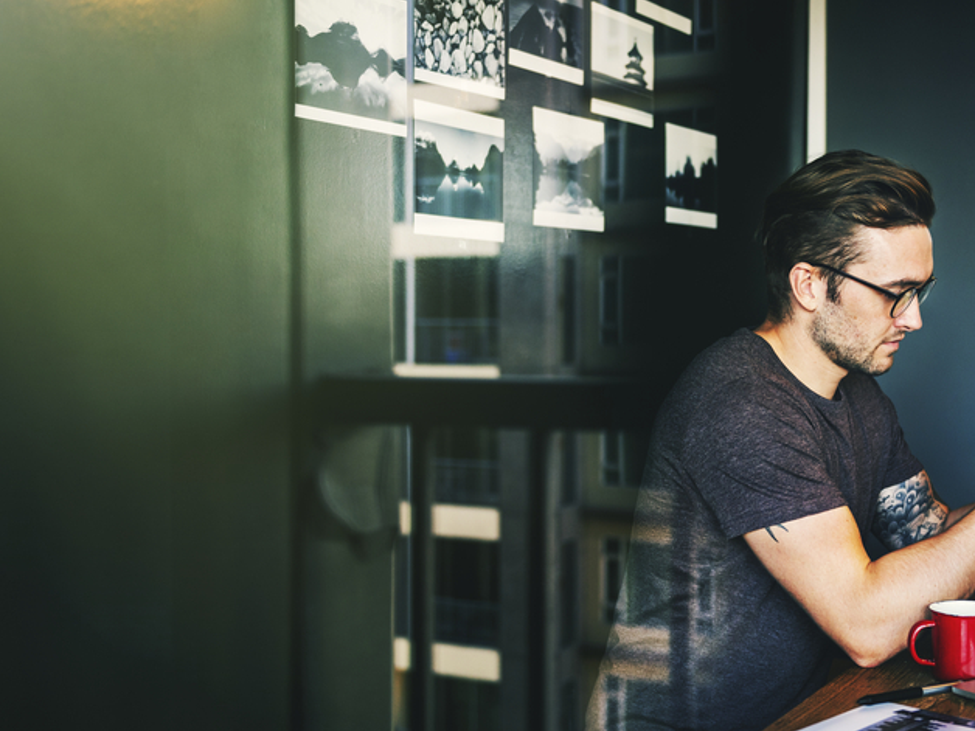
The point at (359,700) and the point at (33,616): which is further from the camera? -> the point at (359,700)
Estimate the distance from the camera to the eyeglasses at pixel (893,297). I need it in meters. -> 1.54 meters
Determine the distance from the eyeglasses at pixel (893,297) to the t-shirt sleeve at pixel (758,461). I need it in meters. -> 0.33 meters
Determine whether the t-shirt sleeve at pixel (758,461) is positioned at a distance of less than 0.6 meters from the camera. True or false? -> false
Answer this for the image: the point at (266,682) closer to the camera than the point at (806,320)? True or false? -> true
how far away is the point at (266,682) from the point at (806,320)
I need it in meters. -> 0.74 meters
